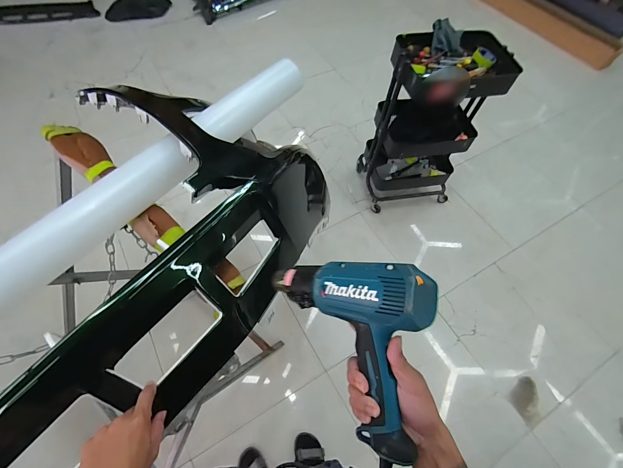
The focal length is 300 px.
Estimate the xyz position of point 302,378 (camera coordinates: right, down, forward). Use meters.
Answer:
(-0.037, 0.618, 1.278)

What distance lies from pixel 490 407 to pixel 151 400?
1387mm

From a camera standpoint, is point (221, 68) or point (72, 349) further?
point (221, 68)

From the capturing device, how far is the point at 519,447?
1191 mm

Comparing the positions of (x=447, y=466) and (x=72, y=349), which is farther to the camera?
(x=72, y=349)

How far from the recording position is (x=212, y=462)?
111.9 centimetres

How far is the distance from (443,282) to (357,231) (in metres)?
0.495

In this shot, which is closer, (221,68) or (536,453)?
(536,453)

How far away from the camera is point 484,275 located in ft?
4.788

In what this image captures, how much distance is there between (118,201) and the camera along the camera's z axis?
1.736 feet

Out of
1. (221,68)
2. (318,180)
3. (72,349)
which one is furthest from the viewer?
(221,68)

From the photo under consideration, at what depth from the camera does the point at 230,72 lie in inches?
94.11

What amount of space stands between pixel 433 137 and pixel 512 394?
1.157 meters

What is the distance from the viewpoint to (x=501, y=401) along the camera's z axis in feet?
4.161

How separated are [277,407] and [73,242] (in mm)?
1043

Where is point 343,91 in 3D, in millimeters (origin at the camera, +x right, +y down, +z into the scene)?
(237, -1038, 2214)

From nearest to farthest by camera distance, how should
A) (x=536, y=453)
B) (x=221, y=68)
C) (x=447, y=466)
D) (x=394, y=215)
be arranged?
(x=447, y=466), (x=536, y=453), (x=394, y=215), (x=221, y=68)

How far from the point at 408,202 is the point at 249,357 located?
47.80 inches

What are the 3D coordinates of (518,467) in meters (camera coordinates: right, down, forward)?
(0.798, 0.897, 1.160)

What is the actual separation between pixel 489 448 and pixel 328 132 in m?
1.830

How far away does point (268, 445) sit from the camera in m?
1.158

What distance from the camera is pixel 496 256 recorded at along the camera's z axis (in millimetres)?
1688

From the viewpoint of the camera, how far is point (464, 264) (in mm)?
1617
